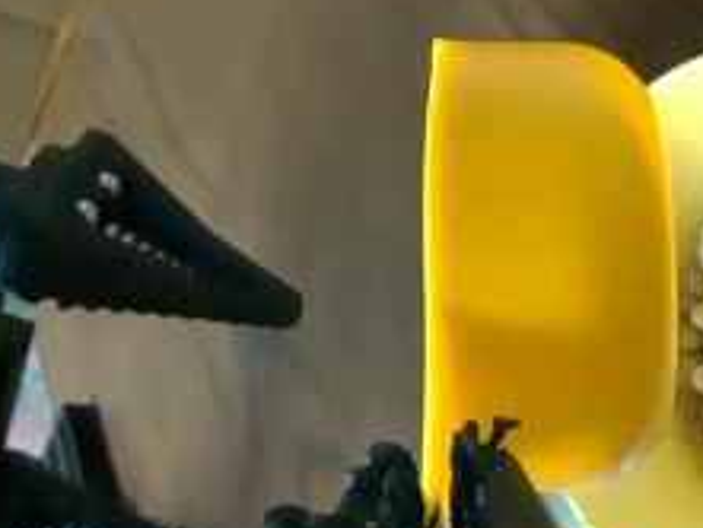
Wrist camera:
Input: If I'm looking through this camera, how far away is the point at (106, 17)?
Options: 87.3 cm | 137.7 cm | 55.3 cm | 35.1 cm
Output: 87.3 cm
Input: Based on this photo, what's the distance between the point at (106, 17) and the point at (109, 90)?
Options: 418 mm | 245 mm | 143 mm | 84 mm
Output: 84 mm
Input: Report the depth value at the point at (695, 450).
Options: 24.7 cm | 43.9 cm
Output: 24.7 cm
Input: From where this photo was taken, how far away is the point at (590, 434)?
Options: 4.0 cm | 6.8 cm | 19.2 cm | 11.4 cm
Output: 11.4 cm
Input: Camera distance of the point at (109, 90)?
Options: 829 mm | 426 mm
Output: 829 mm
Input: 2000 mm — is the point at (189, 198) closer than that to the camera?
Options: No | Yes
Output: Yes
